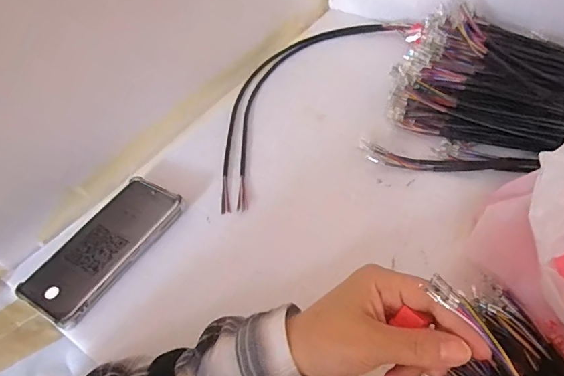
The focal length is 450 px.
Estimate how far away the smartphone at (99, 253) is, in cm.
44.1
